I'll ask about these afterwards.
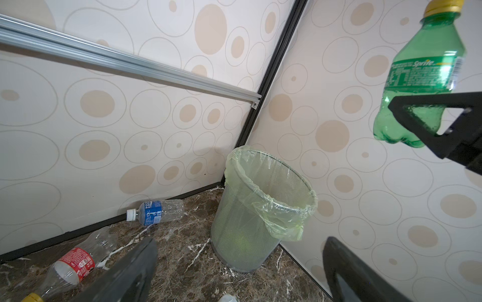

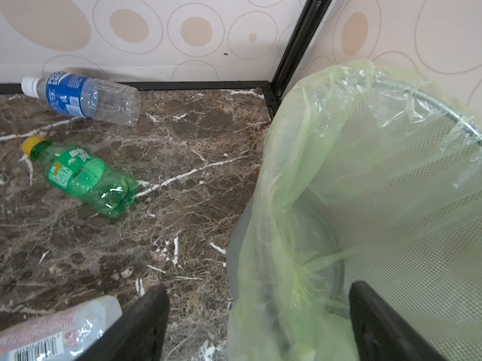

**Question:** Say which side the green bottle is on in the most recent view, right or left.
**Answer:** left

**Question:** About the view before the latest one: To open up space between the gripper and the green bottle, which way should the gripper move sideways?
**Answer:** left

